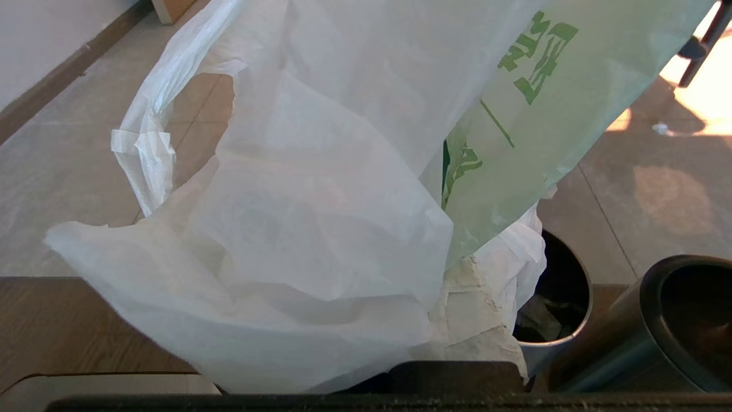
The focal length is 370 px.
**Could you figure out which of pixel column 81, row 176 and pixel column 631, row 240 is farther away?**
pixel column 81, row 176

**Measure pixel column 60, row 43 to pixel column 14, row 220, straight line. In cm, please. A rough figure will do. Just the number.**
84

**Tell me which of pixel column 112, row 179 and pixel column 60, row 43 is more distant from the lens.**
pixel column 60, row 43

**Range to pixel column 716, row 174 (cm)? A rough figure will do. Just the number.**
106

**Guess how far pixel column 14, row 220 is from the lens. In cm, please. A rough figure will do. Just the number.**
97

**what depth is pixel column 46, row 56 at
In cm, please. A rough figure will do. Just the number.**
135

